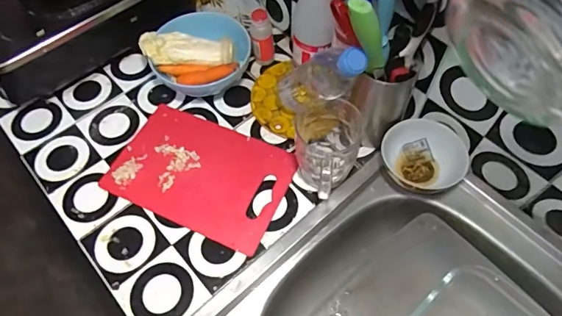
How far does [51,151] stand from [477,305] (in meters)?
0.670

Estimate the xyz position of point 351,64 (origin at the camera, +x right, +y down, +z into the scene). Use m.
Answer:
(0.084, -0.110, 0.483)

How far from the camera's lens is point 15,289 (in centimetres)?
130.3

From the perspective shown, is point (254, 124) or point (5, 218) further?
point (5, 218)

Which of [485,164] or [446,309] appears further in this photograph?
[485,164]

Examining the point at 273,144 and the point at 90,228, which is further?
the point at 273,144

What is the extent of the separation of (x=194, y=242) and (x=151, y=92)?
1.001 ft

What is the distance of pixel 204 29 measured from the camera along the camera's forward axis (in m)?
0.733

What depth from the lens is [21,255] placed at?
1359 millimetres

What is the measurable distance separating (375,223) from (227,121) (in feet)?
0.977

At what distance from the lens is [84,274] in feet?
4.382

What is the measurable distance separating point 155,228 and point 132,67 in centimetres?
32.1

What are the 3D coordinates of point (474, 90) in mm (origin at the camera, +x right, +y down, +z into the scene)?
(255, -89, 541)

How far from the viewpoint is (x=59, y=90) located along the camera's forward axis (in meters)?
0.724

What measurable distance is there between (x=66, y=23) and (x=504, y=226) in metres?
0.737

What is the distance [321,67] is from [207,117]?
0.247 m

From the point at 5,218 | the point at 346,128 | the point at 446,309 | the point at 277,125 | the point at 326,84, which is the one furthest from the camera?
the point at 5,218

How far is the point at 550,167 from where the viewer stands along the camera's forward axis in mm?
517

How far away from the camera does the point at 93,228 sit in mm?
608

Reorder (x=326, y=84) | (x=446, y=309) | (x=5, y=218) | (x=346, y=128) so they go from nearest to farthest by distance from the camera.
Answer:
(x=446, y=309) < (x=326, y=84) < (x=346, y=128) < (x=5, y=218)

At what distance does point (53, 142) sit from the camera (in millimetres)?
675

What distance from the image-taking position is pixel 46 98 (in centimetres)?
71.6

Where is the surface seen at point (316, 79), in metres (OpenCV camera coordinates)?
(0.049, -0.108, 0.562)
